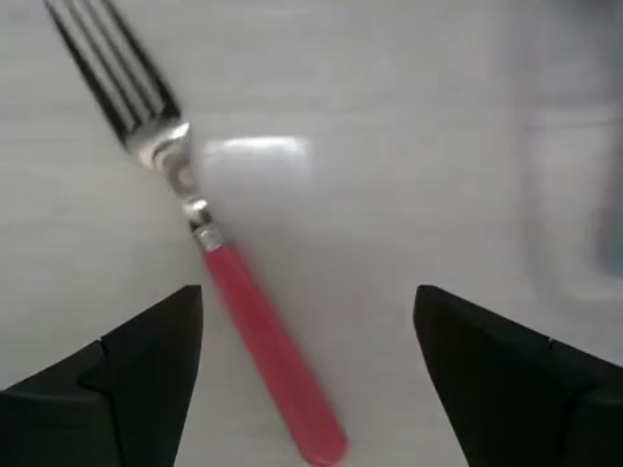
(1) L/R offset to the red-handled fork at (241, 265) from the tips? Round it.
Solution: Best guess: 2 cm to the left.
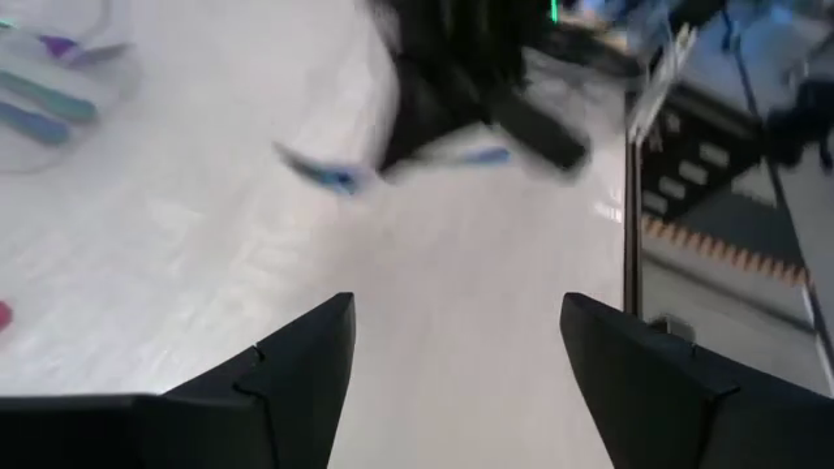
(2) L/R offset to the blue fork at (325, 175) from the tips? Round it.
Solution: Best guess: 10 cm to the left.
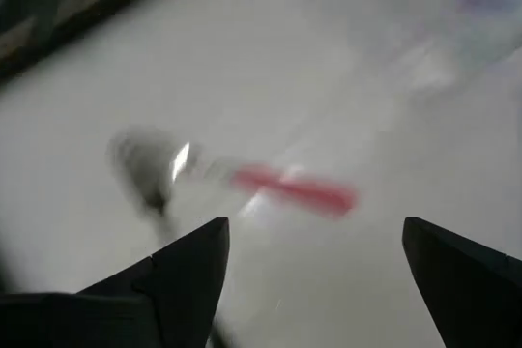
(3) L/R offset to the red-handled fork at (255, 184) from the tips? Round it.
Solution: Best guess: 4 cm to the left.
